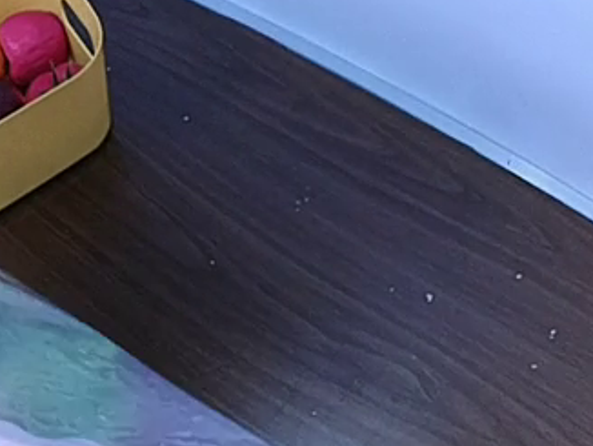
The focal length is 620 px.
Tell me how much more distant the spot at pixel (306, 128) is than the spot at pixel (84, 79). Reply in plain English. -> The extra depth of the spot at pixel (306, 128) over the spot at pixel (84, 79) is 12.2 cm.
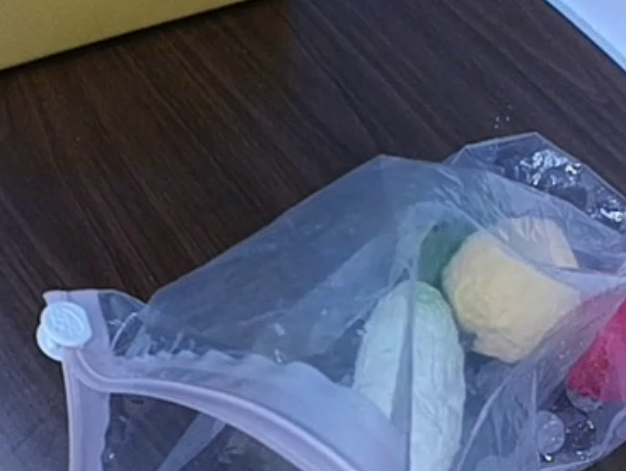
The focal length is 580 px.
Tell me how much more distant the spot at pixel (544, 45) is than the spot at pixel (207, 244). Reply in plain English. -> The extra depth of the spot at pixel (544, 45) over the spot at pixel (207, 244) is 9.9 cm.
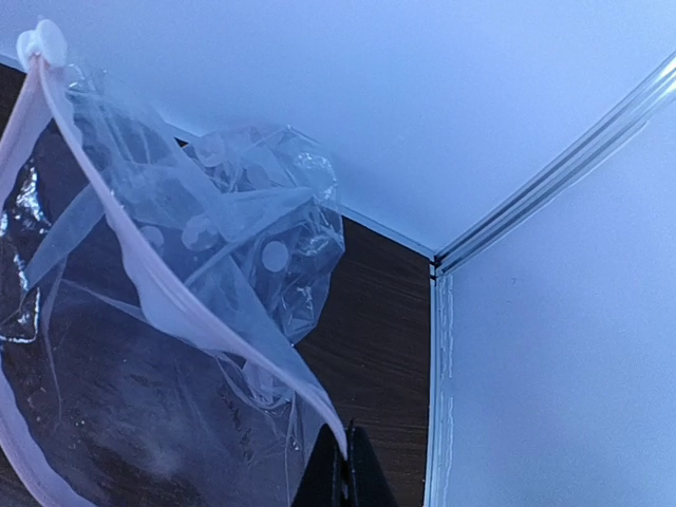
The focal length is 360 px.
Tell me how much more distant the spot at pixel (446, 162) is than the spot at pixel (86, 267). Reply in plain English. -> The extra depth of the spot at pixel (446, 162) over the spot at pixel (86, 267) is 16.3 cm.
